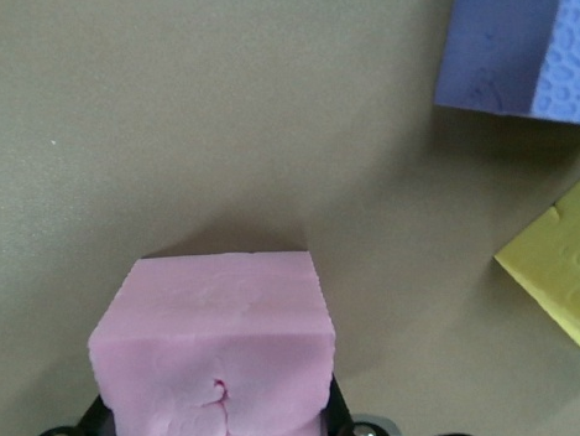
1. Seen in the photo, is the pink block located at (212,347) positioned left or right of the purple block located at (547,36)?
left
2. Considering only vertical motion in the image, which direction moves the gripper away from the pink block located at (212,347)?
down
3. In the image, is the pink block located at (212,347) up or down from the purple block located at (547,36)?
down
